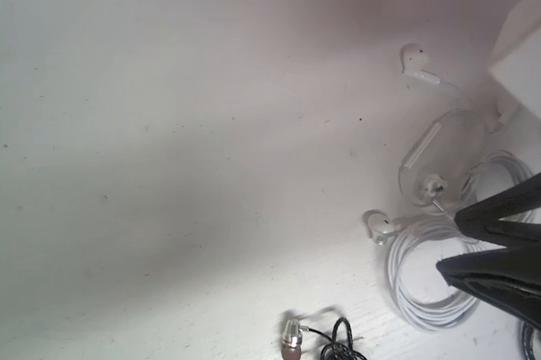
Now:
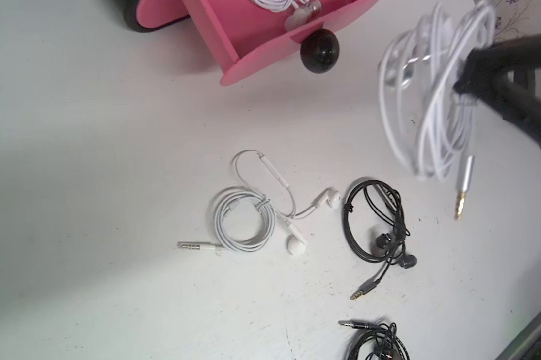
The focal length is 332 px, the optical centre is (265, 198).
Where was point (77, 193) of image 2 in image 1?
[188, 76]
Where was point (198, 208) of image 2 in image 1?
[328, 95]
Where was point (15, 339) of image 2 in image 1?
[139, 230]
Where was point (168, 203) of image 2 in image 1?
[291, 88]
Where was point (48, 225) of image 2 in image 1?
[162, 113]
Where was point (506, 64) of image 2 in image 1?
moved
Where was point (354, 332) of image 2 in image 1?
out of view
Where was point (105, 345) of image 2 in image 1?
[224, 248]
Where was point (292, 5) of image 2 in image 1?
out of view
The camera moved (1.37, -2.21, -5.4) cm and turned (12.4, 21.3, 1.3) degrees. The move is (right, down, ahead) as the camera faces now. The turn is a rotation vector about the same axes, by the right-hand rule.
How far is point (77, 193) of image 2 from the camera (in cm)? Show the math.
Match in image 1: (188, 76)
Lens distortion: small, but non-square pixels can throw off triangulation
Depth by eye: about 23.5 cm
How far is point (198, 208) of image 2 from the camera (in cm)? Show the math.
Match in image 1: (328, 95)
Lens distortion: small, but non-square pixels can throw off triangulation
Depth by eye: about 27.1 cm
